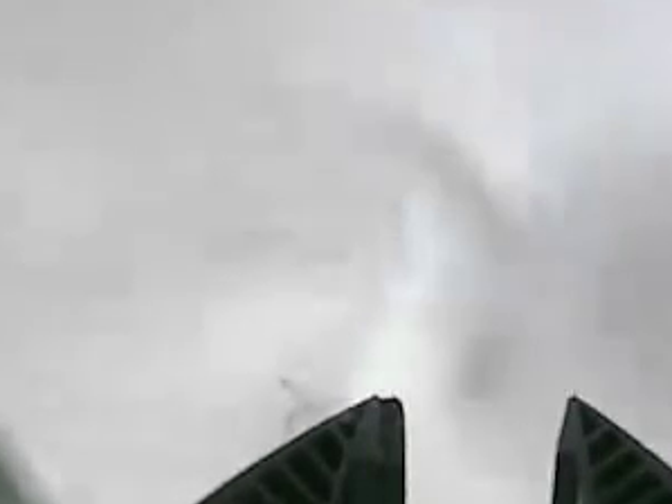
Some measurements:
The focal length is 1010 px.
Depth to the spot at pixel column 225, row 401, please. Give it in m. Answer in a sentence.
The camera sees the spot at pixel column 225, row 401 at a depth of 0.171 meters.
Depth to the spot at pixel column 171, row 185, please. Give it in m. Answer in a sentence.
The camera sees the spot at pixel column 171, row 185 at a depth of 0.156 meters.
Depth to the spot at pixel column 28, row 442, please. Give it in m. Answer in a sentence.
The camera sees the spot at pixel column 28, row 442 at a depth of 0.179 meters.
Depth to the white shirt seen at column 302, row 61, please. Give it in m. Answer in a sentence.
The camera sees the white shirt seen at column 302, row 61 at a depth of 0.145 meters.
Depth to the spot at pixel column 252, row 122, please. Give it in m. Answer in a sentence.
The camera sees the spot at pixel column 252, row 122 at a depth of 0.150 meters.
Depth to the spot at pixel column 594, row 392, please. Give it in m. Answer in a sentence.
The camera sees the spot at pixel column 594, row 392 at a depth of 0.161 meters.
